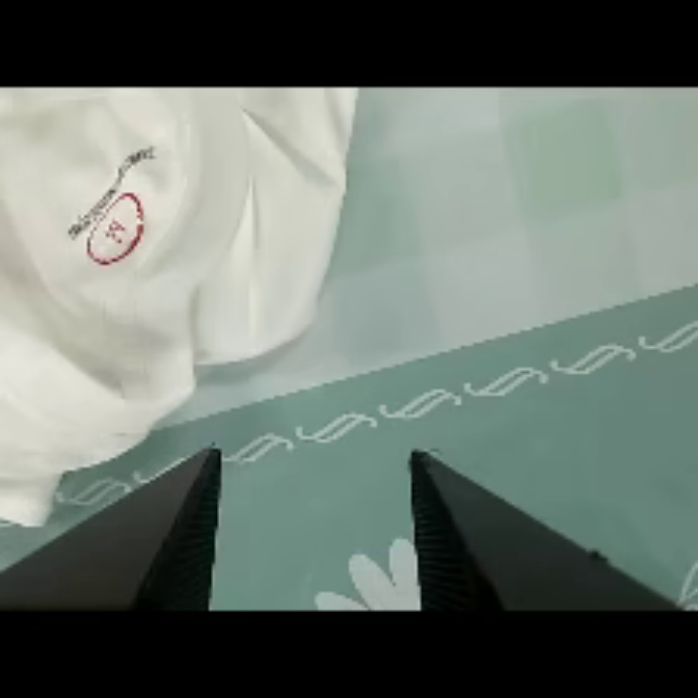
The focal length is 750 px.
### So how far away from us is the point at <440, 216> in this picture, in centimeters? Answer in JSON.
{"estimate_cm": 29.0}

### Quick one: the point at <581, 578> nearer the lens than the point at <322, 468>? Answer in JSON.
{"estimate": true}

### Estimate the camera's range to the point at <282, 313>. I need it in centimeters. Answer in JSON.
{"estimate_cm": 27.8}

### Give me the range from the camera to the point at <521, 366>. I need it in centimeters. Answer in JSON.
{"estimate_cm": 29.9}

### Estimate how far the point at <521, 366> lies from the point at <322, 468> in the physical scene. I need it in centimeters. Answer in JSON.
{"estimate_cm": 9.1}

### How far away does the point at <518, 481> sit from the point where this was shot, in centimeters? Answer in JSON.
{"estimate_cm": 30.5}

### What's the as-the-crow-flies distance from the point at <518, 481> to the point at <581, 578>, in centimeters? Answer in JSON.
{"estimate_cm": 23.5}

